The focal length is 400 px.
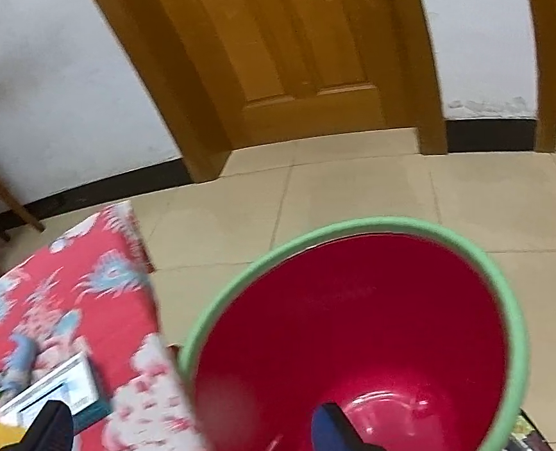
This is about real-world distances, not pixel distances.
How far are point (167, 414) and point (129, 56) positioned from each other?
4.357 ft

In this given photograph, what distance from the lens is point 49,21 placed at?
3.787 feet

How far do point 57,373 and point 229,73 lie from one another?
1430mm

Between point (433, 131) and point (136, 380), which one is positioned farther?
point (433, 131)

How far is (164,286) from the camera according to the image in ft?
3.87

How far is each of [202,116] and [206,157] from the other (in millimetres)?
165

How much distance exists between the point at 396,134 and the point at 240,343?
4.299 feet

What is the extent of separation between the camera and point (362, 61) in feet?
4.44

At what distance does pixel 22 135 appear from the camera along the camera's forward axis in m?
1.52

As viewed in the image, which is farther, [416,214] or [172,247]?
[172,247]

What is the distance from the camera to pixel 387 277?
34.2 cm

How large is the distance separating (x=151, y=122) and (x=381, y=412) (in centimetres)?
134.1

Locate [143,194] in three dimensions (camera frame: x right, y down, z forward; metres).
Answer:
(-0.587, -0.150, 1.677)

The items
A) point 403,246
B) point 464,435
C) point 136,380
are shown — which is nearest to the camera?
point 136,380

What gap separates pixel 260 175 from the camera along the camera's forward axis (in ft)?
4.90

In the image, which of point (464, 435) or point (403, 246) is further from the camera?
point (464, 435)

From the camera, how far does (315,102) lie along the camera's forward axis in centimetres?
150.0

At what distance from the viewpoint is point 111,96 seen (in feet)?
4.51

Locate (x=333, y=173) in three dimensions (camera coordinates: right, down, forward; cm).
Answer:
(19.6, -18.3, 137.2)

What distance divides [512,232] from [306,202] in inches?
25.67

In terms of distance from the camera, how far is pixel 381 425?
1.352 ft

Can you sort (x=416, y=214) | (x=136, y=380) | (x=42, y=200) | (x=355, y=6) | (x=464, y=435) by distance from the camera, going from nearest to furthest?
(x=136, y=380) → (x=464, y=435) → (x=416, y=214) → (x=355, y=6) → (x=42, y=200)

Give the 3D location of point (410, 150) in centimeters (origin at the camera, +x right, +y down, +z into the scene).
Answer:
(48.4, -28.3, 136.0)
